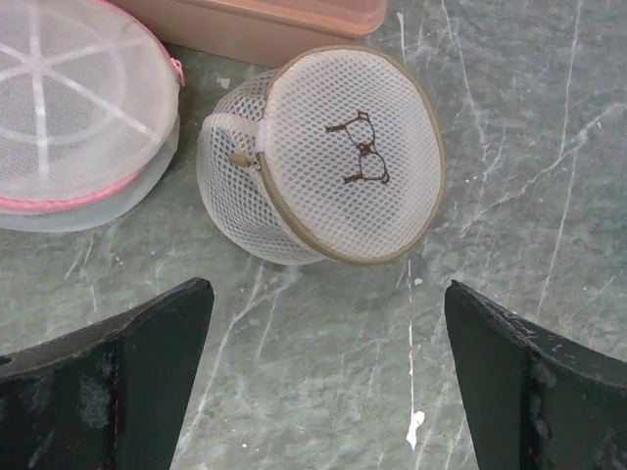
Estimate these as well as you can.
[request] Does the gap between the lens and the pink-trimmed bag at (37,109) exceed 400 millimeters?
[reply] No
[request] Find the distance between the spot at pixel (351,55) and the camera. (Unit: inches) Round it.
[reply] 12 inches
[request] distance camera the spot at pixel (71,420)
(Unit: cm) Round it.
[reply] 8 centimeters
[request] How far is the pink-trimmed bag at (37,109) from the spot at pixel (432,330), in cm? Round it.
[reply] 35 centimeters
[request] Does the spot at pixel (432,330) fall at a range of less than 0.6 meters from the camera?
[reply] Yes
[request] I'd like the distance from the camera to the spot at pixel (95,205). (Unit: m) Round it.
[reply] 0.30 meters
